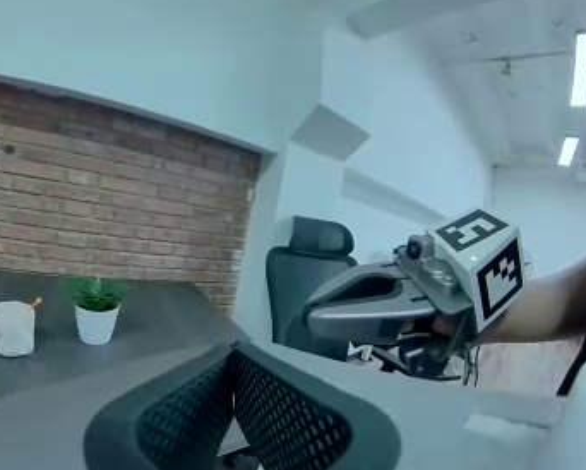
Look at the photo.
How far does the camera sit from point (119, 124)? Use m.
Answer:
Approx. 0.760 meters.
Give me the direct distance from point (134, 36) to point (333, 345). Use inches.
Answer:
Approx. 57.4 inches.
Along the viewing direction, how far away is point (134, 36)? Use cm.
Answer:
Approx. 62.1 centimeters.
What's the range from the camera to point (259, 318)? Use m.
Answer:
Approx. 1.129 meters.
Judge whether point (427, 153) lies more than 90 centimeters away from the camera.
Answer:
Yes.
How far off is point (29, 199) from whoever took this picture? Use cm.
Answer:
Approx. 59.4 centimeters.
